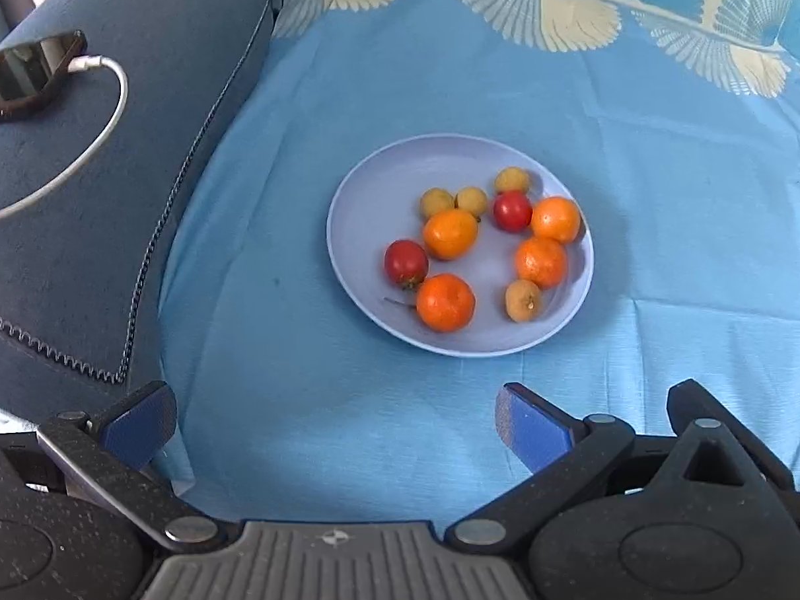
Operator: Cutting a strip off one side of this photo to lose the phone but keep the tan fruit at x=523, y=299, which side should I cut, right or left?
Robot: left
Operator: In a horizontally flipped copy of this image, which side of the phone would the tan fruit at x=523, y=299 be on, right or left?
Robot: left
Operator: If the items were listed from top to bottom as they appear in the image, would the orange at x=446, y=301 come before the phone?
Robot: no
